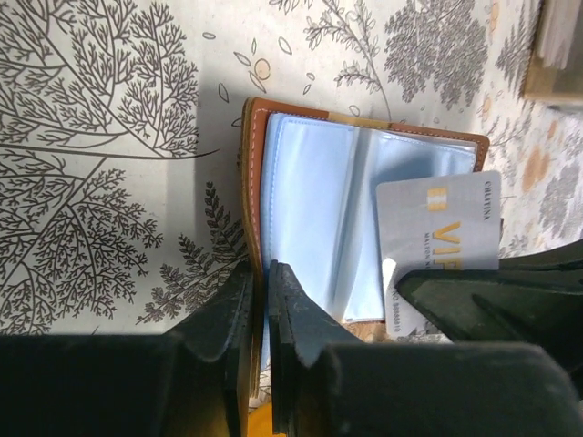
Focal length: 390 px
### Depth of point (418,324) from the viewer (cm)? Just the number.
20.8

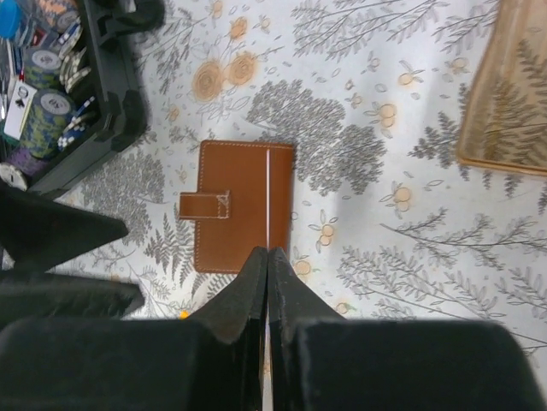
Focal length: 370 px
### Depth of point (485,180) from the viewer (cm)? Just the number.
22.7

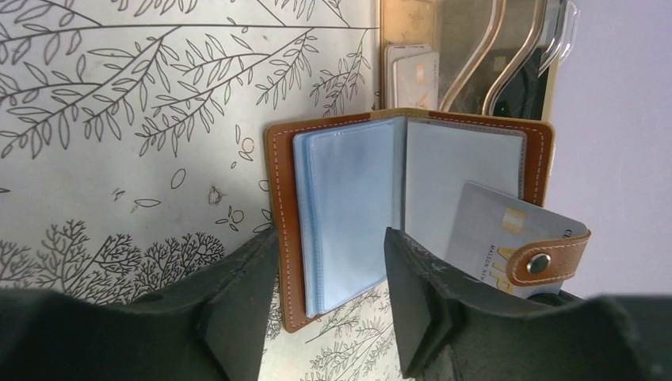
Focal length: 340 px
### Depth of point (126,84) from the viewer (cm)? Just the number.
9.7

